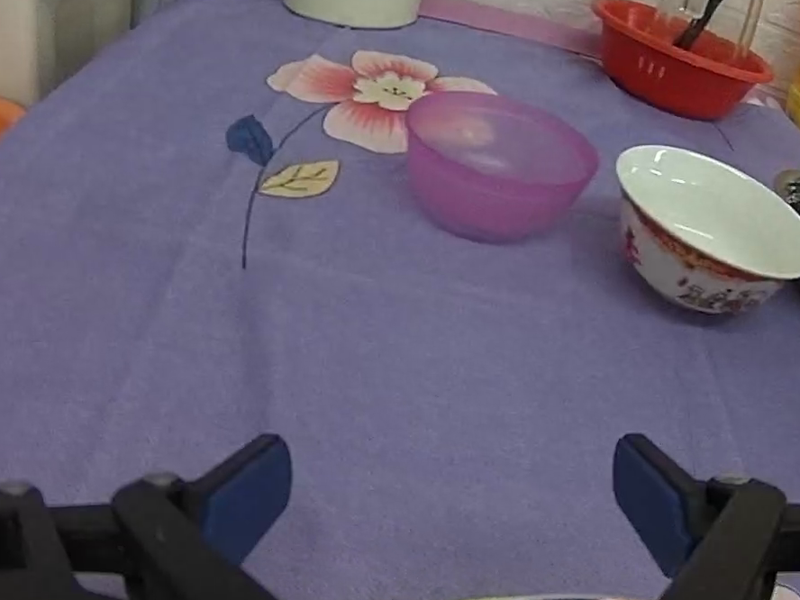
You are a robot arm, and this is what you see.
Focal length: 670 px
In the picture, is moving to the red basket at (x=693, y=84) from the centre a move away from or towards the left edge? away from
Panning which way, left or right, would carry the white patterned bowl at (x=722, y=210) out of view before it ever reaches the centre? left
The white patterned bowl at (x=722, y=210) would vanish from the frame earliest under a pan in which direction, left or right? left
